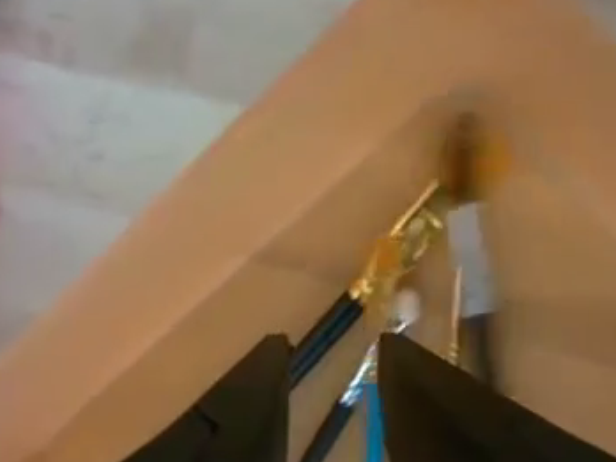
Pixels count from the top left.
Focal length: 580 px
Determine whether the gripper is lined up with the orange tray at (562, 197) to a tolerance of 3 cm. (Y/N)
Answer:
N
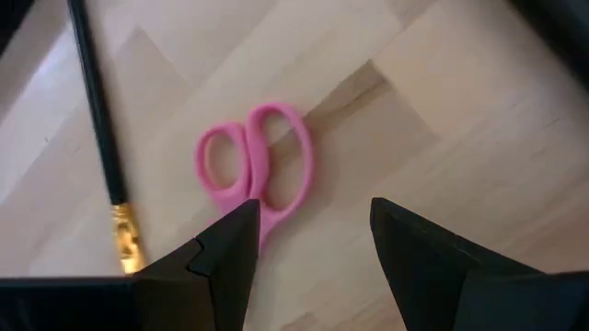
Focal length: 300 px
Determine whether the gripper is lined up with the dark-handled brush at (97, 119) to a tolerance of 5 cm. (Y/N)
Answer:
N
